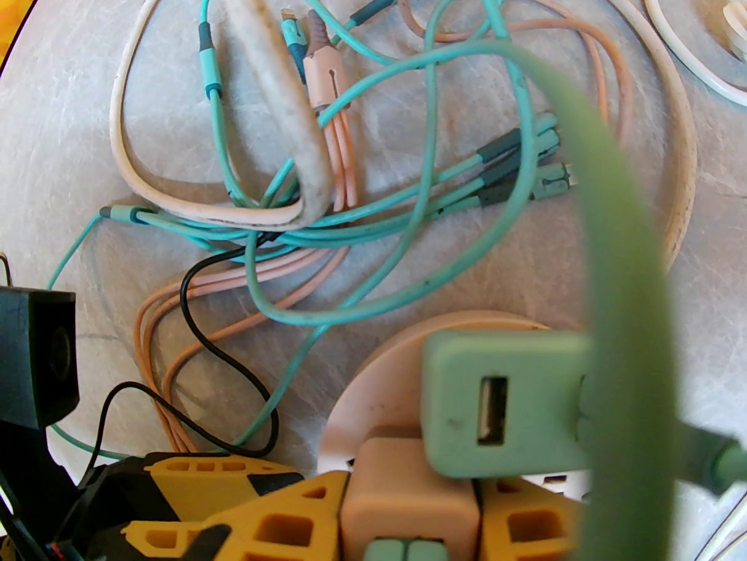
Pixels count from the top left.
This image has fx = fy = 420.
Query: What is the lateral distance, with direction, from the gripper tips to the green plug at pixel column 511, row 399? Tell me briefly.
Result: 1.7 cm to the right, roughly.
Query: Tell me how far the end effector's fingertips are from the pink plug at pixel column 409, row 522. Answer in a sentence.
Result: I'd put it at 2.9 cm.
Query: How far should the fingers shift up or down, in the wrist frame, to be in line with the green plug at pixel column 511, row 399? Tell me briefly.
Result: Should be 3.7 cm up.
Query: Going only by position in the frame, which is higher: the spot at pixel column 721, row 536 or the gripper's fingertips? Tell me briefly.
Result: The gripper's fingertips are higher in the frame.
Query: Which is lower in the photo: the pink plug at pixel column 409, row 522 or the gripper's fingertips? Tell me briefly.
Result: The pink plug at pixel column 409, row 522 is lower in the photo.
